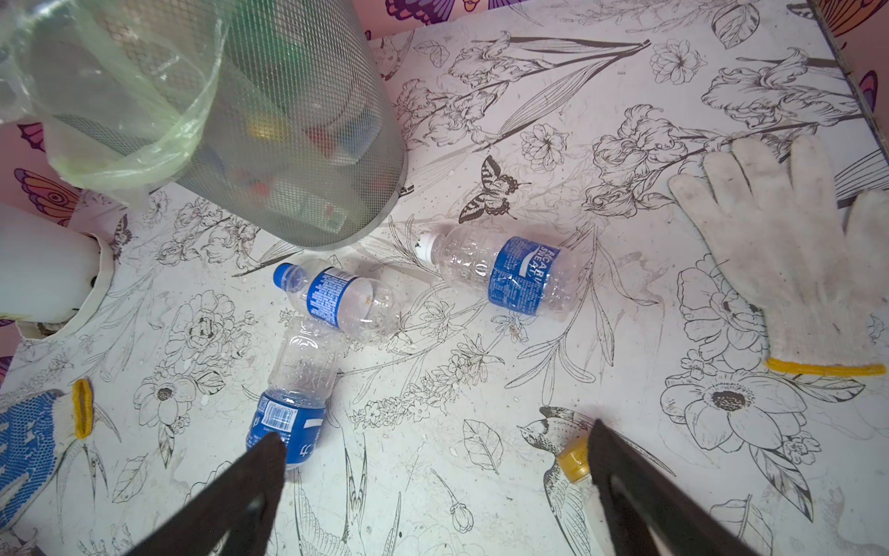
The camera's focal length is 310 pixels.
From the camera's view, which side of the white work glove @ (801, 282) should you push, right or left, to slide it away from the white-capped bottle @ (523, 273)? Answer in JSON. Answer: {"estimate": "left"}
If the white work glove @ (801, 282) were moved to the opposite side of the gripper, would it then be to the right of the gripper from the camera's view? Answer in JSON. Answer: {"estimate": "no"}
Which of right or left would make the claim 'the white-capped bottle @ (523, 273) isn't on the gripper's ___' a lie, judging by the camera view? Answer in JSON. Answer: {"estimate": "right"}
